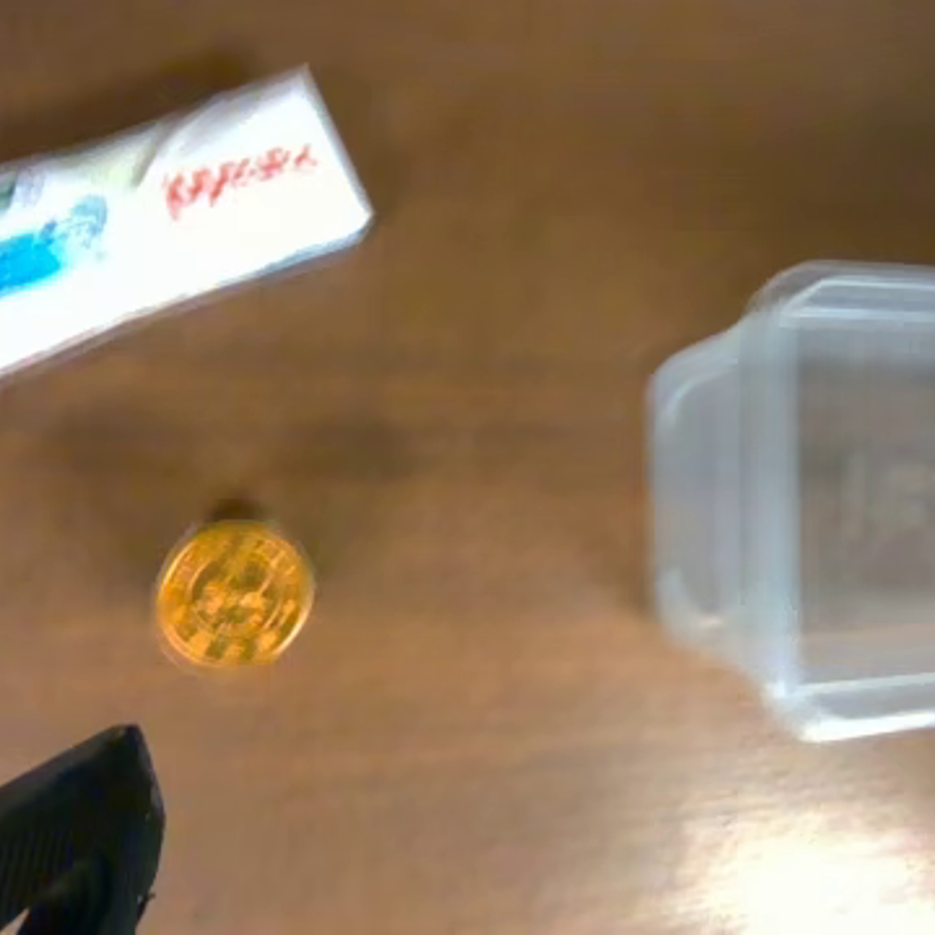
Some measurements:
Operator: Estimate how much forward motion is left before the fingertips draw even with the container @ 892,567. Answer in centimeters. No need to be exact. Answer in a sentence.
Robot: Measured along the approach axis, the fingertips are short of the container @ 892,567 by 24 centimeters.
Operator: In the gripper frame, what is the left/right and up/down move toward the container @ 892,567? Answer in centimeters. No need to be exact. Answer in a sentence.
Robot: The sideways and vertical offset from the gripper's axis to the container @ 892,567 is 14 centimeters right and 13 centimeters down.
